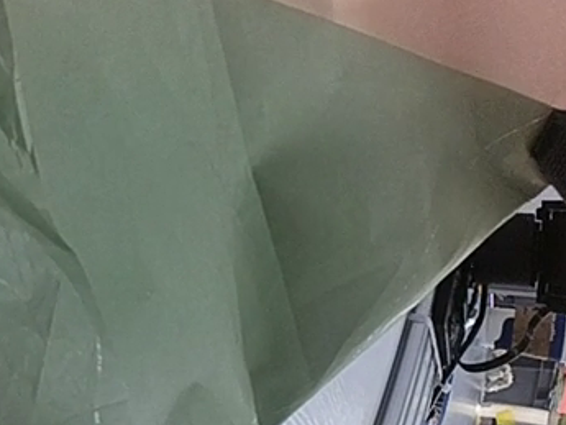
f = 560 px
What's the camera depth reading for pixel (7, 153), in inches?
2.9
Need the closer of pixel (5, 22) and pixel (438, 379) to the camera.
pixel (5, 22)
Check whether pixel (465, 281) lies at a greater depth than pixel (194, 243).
yes
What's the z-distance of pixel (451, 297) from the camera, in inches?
16.0
